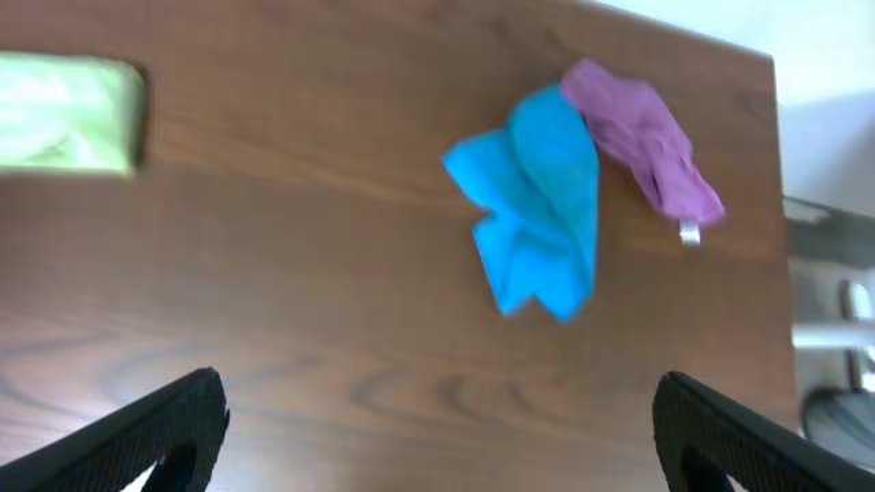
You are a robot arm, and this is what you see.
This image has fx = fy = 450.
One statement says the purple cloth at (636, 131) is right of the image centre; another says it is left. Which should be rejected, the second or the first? the second
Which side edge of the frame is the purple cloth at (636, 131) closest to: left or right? right
